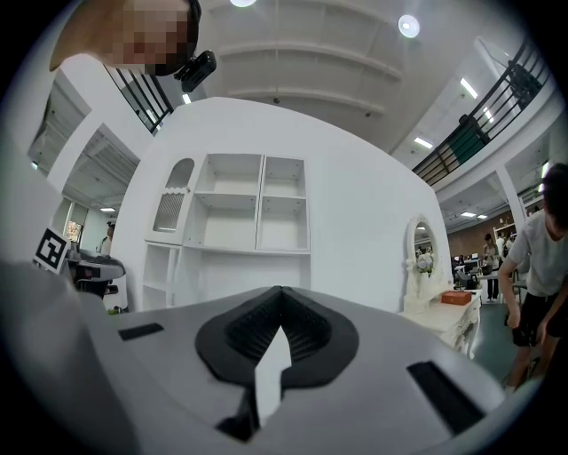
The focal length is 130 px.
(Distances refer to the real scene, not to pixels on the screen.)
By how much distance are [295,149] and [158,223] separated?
1.213m

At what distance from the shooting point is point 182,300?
56.6 centimetres

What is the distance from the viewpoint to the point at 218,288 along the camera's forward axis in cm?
81.8

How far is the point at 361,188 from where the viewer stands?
1.082 meters

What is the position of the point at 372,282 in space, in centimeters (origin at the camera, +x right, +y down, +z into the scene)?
(66.1, 44.1, 85.5)

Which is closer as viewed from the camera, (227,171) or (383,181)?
(227,171)

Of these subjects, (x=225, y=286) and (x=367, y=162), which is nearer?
(x=225, y=286)

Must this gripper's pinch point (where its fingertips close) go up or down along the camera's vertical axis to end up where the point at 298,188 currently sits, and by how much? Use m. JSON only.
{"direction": "up", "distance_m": 0.314}

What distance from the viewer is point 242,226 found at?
3.058 ft

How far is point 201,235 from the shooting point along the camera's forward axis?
82.4cm

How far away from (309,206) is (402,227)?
39.46 inches

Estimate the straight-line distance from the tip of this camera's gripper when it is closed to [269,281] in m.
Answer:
0.833

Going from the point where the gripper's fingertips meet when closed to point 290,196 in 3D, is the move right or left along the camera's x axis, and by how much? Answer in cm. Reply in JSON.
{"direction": "right", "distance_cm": 4.5}

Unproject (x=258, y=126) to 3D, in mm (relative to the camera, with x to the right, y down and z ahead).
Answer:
(-270, -1033, 1245)

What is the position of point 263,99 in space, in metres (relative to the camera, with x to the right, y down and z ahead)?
(-0.615, -3.636, 3.119)

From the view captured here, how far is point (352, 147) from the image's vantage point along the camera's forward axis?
125.7 centimetres

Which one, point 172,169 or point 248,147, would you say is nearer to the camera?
point 172,169

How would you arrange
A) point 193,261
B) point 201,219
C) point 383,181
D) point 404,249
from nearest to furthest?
point 193,261 < point 201,219 < point 404,249 < point 383,181

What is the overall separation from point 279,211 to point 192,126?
1.499 metres

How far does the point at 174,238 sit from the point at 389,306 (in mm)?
1558

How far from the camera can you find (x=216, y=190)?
989mm

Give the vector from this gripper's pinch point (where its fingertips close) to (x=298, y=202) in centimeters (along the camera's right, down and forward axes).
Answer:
(9.7, -18.3, 70.9)

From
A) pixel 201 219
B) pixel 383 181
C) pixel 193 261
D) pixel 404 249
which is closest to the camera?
pixel 193 261

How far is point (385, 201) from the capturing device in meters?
1.072

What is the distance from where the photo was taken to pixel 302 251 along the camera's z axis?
0.685 metres

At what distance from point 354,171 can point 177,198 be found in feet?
4.674

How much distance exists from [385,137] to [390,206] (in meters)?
4.486
